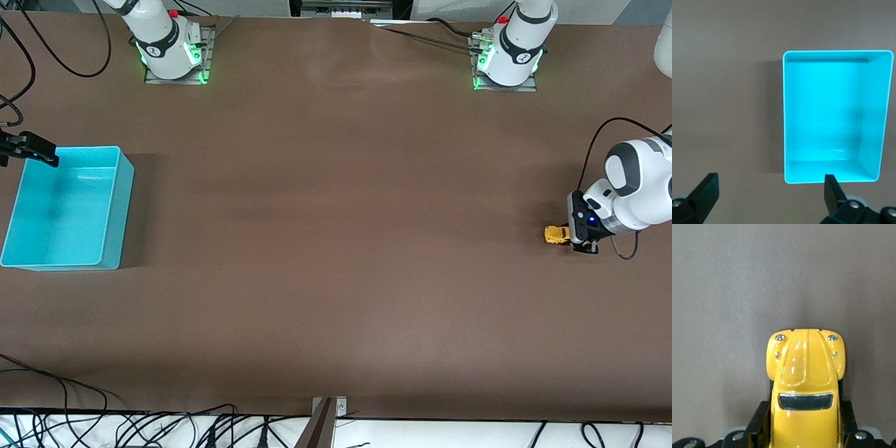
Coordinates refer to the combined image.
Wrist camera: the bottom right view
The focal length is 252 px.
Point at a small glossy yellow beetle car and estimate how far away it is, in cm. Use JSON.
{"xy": [804, 404], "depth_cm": 13.4}
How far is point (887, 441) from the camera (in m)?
0.168
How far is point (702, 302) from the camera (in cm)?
16.3
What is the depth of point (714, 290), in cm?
16.3
